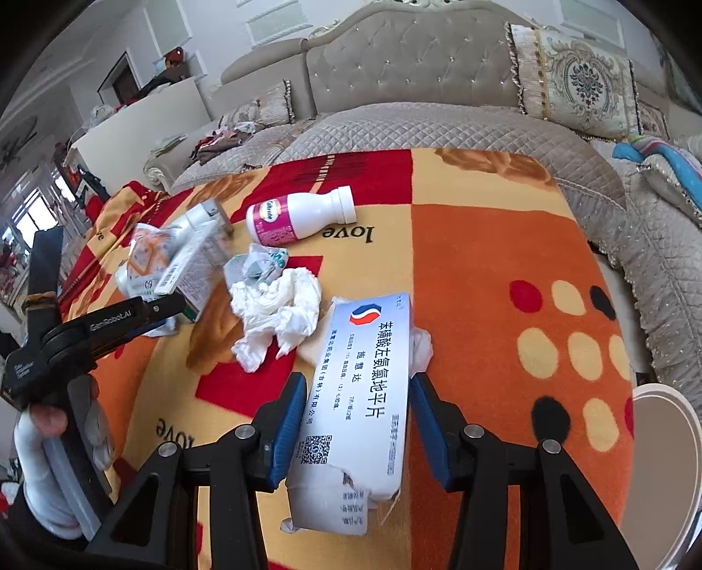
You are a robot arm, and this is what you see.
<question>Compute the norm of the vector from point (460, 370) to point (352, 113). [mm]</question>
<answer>1271</answer>
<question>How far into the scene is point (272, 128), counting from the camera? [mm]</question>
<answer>1243</answer>
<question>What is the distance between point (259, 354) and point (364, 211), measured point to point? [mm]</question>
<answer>189</answer>
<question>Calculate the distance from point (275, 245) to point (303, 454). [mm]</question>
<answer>223</answer>
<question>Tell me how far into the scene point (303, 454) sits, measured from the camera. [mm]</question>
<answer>91</answer>
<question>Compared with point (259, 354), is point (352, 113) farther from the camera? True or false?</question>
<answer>true</answer>
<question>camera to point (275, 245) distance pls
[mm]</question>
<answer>267</answer>
